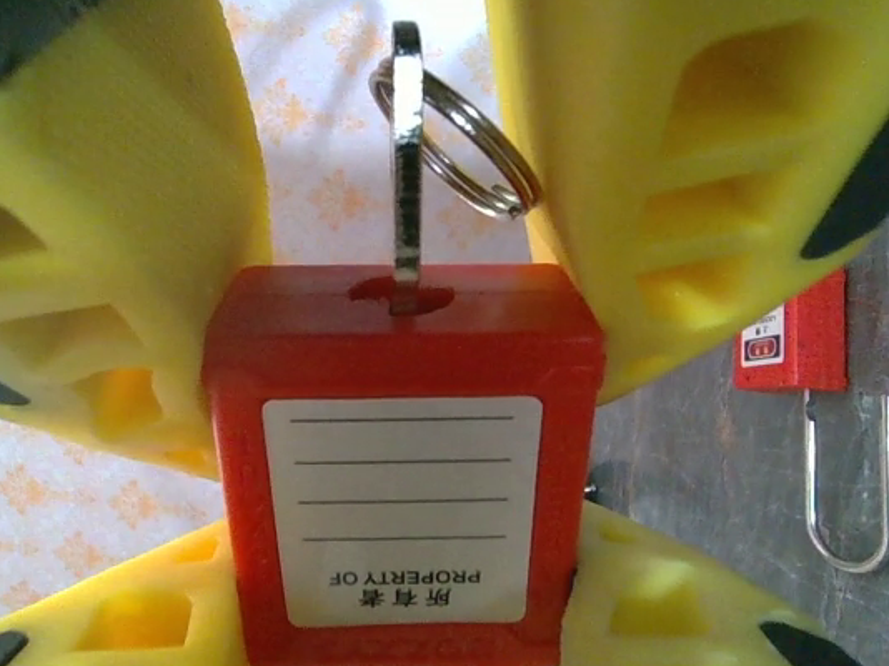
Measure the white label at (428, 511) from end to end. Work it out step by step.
Actual size ≈ 2.6 cm
Opposite edges: (275, 513), (533, 510)
Size in the image = √((533 − 275)² + (513 − 510)²) = 258 px
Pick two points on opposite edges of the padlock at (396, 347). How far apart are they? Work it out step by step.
Actual size ≈ 3.7 cm
Opposite edges: (207, 344), (603, 351)
Size in the image = √((603 − 207)² + (351 − 344)²) = 396 px
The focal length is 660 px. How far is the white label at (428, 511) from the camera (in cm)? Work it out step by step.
Depth = focal length × actual size / size in the image = 660 × 2.6 / 258 = 6.7 cm
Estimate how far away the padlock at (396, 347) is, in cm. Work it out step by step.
Depth = focal length × actual size / size in the image = 660 × 3.7 / 396 = 6.2 cm
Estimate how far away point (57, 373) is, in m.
0.056
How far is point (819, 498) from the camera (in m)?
0.231
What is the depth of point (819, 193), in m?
0.047
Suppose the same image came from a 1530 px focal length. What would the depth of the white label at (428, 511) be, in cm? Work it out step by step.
Depth = focal length × actual size / size in the image = 1530 × 2.6 / 258 = 15.4 cm
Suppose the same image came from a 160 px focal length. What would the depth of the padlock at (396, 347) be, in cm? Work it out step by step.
Depth = focal length × actual size / size in the image = 160 × 3.7 / 396 = 1.5 cm
